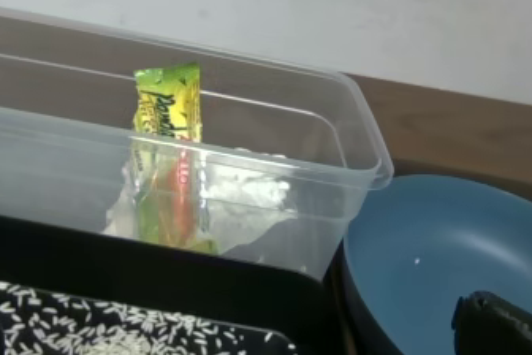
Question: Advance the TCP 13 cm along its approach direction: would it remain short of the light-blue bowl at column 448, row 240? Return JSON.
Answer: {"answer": true}

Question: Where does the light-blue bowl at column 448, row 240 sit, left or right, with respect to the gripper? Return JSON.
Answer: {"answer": "right"}

